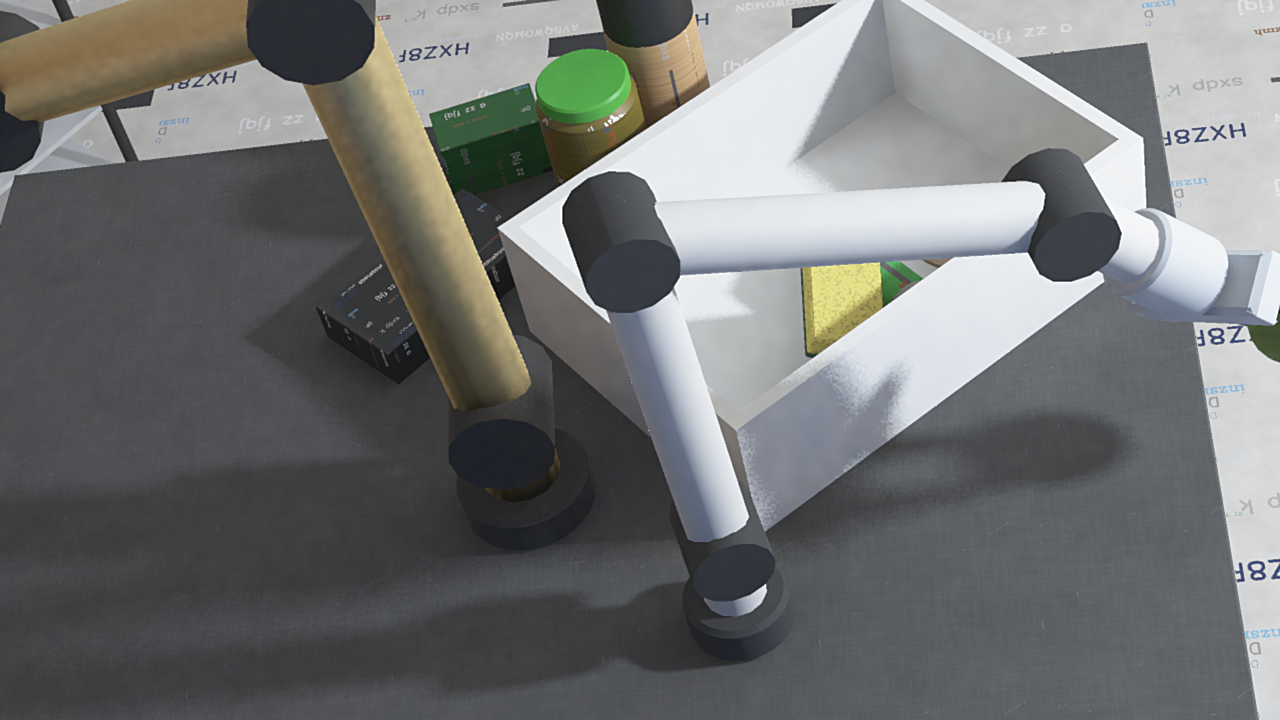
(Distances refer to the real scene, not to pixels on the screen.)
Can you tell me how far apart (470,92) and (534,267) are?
5.441ft

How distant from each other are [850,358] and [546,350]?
1.028 ft

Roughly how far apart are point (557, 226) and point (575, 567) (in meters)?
0.283

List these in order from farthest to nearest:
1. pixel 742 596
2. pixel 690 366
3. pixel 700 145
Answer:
pixel 700 145 → pixel 742 596 → pixel 690 366

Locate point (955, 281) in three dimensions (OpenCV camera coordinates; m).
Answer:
(0.232, -0.058, 1.818)

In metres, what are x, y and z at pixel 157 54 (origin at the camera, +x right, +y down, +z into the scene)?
(-0.309, -0.196, 1.585)

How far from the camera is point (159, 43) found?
62.11 inches

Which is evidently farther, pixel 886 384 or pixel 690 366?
pixel 886 384

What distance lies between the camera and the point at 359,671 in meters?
1.817

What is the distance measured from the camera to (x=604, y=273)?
146.9 cm

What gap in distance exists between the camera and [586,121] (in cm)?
196.9

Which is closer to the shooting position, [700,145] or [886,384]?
[886,384]

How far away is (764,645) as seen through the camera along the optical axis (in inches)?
68.89

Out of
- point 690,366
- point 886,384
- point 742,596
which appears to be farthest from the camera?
point 886,384

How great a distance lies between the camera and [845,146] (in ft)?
6.875

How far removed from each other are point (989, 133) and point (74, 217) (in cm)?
81.9

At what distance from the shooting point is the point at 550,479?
6.083ft

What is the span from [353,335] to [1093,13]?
170.3 cm

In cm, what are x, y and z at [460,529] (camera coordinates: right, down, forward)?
(-13.7, 13.0, 189.2)

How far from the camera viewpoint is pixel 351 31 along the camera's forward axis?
1.502 meters

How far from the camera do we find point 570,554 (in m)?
1.855

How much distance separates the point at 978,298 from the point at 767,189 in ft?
0.948

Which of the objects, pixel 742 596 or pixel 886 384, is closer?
pixel 742 596
